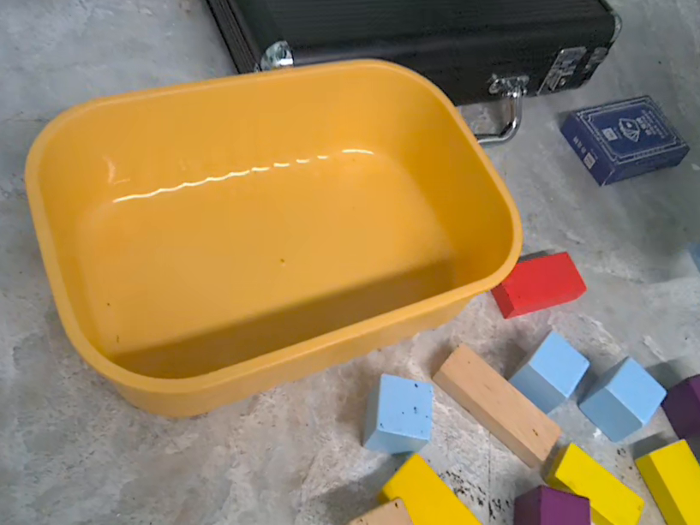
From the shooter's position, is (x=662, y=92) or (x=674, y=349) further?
(x=662, y=92)

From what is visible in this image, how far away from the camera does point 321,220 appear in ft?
1.243

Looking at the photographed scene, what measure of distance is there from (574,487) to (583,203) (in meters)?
0.218

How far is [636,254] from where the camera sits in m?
0.432

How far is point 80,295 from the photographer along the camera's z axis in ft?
0.982

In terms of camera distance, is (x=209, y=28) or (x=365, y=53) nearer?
(x=365, y=53)

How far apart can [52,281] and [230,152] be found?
0.147 m

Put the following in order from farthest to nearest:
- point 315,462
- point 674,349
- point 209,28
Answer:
point 209,28, point 674,349, point 315,462

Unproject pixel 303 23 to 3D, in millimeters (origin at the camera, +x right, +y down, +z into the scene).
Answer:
(-29, -139, 378)

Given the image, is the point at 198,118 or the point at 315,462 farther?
the point at 198,118

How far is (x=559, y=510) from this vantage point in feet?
0.932

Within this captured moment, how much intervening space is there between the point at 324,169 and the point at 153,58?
5.85 inches

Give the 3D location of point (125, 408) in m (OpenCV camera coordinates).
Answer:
(-0.116, 0.072, 0.295)

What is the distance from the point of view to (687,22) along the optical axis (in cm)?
62.6

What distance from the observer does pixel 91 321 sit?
0.305 meters

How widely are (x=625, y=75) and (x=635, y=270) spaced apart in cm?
21.5

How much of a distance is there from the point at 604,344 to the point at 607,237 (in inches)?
3.52

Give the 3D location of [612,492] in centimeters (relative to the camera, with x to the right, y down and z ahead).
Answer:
(14.7, 12.2, 31.3)

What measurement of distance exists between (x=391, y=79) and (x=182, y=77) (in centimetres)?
15.4

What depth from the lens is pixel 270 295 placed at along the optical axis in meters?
0.343

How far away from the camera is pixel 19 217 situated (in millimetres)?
340

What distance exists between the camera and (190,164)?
360 mm

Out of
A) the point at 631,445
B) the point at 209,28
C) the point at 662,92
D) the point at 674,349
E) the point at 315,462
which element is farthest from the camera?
the point at 662,92
